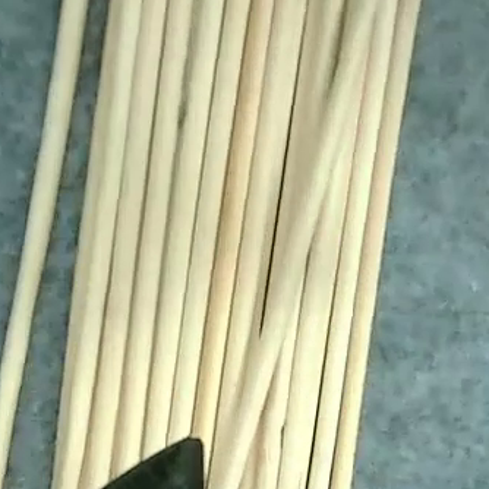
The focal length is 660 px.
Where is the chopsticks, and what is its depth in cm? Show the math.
Position in the image: (236, 267)
Opposite edges: (69, 308), (366, 350)
Size in pixels = sqrt((366 - 69)^2 + (350 - 308)^2) = 300 px
Physical size ≈ 8.1 cm
Distance from the camera = focal length * physical size / size in pixels = 660 * 8.1 / 300 = 17.8 cm
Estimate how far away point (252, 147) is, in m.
0.174
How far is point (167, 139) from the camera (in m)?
0.169
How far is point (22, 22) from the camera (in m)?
0.165
